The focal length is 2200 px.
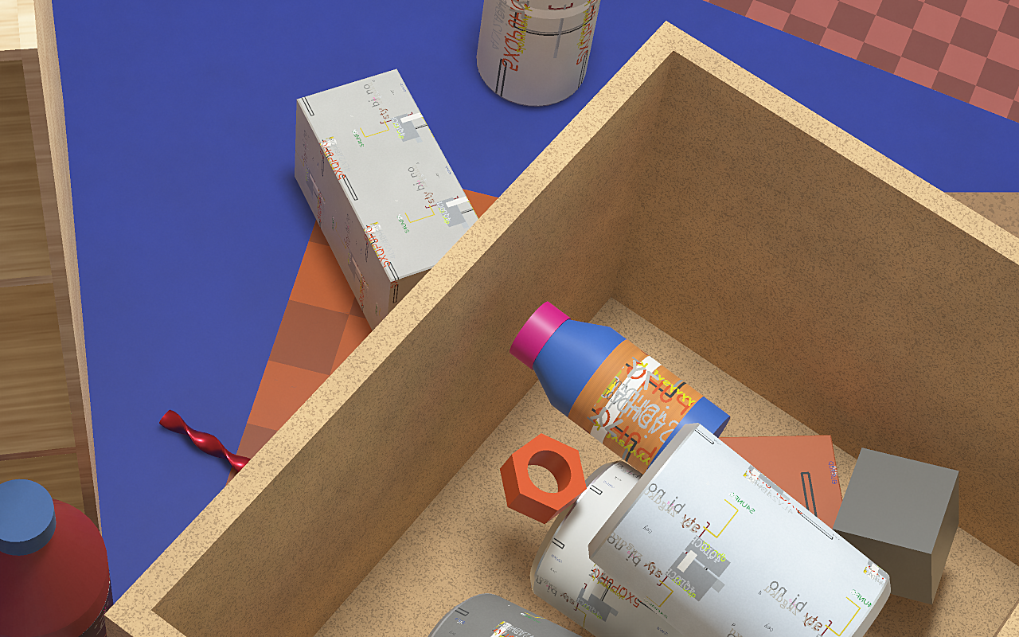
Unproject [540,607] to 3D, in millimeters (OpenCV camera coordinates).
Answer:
(16, 148, 1126)

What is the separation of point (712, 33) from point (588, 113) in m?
0.343

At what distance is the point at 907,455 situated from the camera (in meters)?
1.159

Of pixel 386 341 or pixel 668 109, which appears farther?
pixel 668 109

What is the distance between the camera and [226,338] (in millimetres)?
1197

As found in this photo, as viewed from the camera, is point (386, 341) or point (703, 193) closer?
point (386, 341)

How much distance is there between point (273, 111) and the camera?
1.282 metres

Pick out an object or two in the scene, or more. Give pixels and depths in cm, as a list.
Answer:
- bottle (611, 386): 99.2 cm
- can (734, 551): 89.3 cm

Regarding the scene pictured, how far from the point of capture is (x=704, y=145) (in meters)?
1.085

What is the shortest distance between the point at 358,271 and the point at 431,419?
15.9 centimetres

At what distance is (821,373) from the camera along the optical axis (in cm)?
115.7

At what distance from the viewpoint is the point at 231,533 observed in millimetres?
900

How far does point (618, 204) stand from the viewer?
1.129 m

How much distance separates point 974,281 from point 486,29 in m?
0.367

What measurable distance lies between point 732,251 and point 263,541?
31.8 centimetres

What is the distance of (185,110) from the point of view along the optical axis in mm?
1276

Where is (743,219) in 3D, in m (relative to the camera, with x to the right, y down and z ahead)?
(0.118, -0.050, 1.107)

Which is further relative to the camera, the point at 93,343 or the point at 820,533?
the point at 93,343
